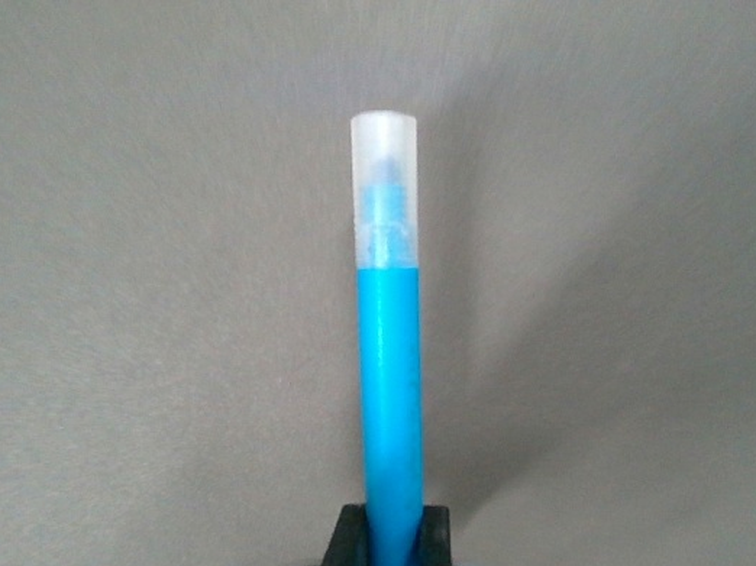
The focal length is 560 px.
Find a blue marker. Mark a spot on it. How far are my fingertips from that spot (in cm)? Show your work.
Where the fingertips would meet: pixel (382, 553), depth ≈ 16.4 cm
Blue marker: pixel (391, 364), depth ≈ 13.5 cm
Ahead = object depth - fingertip depth = 13.5 - 16.4 = -2.9 cm
Right of the fingertips ≈ 0.4 cm
Down from the fingertips ≈ -5.6 cm
Straight-line distance = √(ahead² + right² + down²) = √((-2.9)² + 0.4² + (-5.6)²) = 6.3 cm
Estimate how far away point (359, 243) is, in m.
0.136
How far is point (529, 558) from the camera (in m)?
0.197
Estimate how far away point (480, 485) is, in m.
0.190
